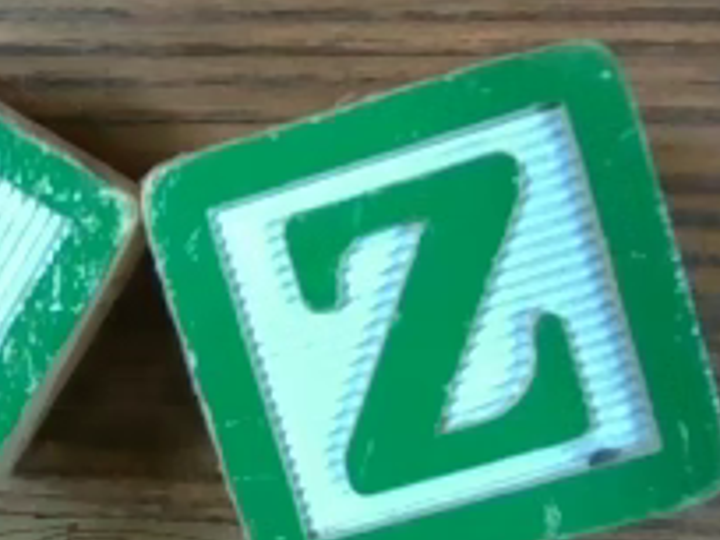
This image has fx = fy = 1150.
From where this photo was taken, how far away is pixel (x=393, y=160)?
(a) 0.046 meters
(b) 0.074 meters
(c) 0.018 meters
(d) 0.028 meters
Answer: b
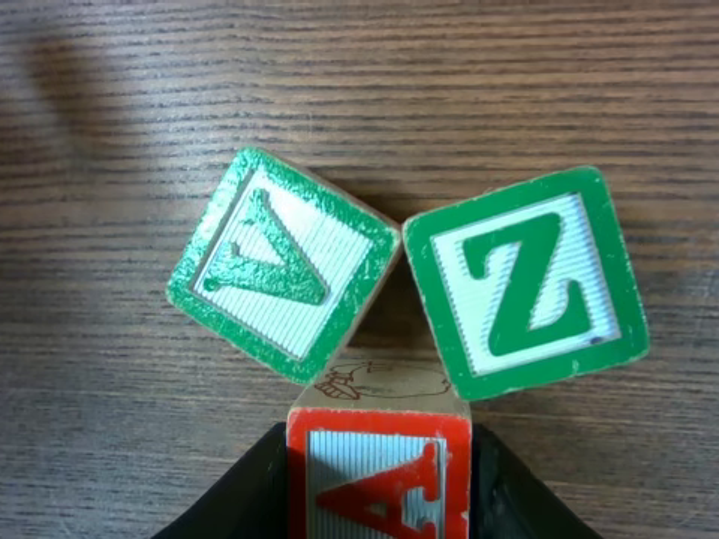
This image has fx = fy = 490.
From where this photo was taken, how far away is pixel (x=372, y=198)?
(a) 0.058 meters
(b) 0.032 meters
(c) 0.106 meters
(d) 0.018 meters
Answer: c
